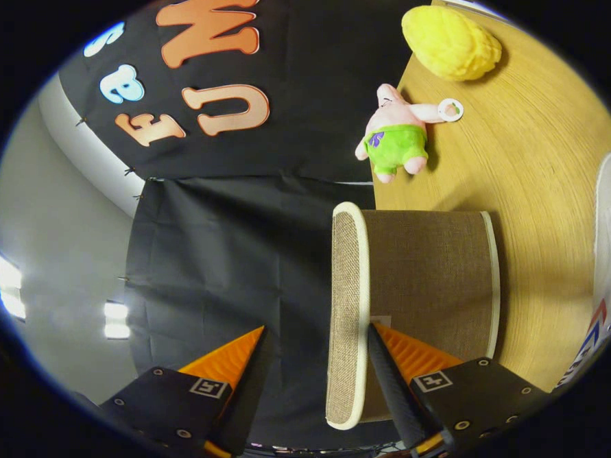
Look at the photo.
Prompt: What's the range from the camera to the spot at pixel 255,323, in m?
Response: The distance between the lens and the spot at pixel 255,323 is 0.890 meters.

Prompt: Estimate depth: the spot at pixel 134,175. I need it in m.
Response: From the look of it, the spot at pixel 134,175 is 1.194 meters from the camera.

Prompt: distance camera the spot at pixel 252,306
I need it in m.
Response: In this image, the depth of the spot at pixel 252,306 is roughly 0.923 meters.

Prompt: Where along the depth axis is the spot at pixel 292,327, counting from the camera, in m?
Response: The spot at pixel 292,327 has a depth from the camera of 0.872 meters.

Prompt: What's the extra depth of the spot at pixel 227,205 beyond the spot at pixel 217,339, in m?
Response: From the viewpoint, the spot at pixel 227,205 is farther than the spot at pixel 217,339 by approximately 0.256 meters.

